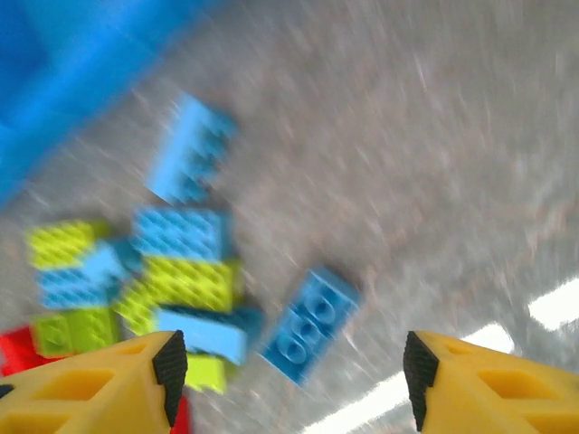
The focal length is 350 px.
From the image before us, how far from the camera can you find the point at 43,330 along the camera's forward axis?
0.279 meters

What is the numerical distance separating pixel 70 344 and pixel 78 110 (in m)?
0.177

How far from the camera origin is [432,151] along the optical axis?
19.4 cm

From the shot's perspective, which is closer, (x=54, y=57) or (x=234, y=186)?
(x=234, y=186)

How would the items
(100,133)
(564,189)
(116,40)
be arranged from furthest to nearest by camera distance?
(100,133) → (116,40) → (564,189)

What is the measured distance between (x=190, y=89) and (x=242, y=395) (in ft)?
0.711

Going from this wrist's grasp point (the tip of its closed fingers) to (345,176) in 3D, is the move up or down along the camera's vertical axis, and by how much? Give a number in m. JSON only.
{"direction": "up", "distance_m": 0.057}

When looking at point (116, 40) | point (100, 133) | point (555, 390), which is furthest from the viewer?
point (100, 133)

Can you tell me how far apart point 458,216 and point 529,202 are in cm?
3.5

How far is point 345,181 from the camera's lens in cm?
21.2

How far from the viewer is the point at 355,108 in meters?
0.207

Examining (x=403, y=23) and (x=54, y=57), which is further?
(x=54, y=57)

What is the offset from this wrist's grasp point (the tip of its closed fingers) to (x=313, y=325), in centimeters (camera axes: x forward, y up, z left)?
(11.1, -2.9, -1.1)

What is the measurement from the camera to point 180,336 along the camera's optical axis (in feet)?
0.298

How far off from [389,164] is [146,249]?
16.9 centimetres

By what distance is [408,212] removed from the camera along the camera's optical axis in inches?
7.90

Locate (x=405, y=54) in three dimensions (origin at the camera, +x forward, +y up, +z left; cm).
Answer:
(19.5, 8.9, -6.2)

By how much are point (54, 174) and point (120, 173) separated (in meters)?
0.072

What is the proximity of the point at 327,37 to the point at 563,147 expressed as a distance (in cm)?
13.9

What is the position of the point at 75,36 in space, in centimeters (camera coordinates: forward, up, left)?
(27.0, 13.7, 16.8)

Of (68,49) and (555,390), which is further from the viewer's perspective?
(68,49)

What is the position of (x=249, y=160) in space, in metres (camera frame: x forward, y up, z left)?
(0.232, 0.035, 0.029)

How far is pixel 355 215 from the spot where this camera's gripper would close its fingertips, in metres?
0.128

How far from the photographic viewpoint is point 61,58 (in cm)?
27.6

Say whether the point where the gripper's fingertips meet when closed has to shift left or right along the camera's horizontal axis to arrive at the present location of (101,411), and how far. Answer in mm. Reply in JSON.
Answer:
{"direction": "left", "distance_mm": 31}

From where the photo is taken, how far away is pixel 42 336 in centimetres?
27.8

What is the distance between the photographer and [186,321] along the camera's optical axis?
0.220 metres
